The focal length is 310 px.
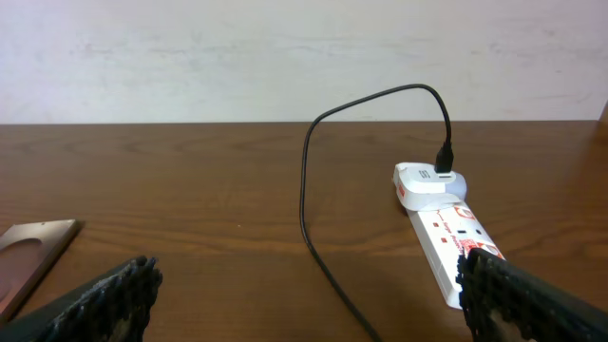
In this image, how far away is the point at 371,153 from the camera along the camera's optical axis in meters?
0.50

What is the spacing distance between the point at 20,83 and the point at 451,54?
0.81 metres

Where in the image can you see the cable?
(303, 190)

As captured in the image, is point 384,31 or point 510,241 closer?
point 510,241

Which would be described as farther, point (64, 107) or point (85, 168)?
point (64, 107)

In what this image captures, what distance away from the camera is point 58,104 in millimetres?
606

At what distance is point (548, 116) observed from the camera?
59.8 centimetres

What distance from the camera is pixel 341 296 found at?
0.27 metres

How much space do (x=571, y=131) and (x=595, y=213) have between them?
25.6 centimetres

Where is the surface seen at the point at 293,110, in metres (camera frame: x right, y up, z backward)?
(-0.016, 0.115, -0.602)

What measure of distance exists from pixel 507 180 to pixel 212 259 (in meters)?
0.39

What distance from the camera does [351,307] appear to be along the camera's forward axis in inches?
10.37

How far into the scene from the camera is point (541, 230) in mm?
337

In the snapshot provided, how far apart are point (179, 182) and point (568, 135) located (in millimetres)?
649

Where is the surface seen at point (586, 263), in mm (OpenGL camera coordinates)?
(276, -91, -296)

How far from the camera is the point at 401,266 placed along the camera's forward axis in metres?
0.30

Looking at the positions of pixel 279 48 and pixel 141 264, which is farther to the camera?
pixel 279 48

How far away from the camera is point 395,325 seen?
0.25 metres
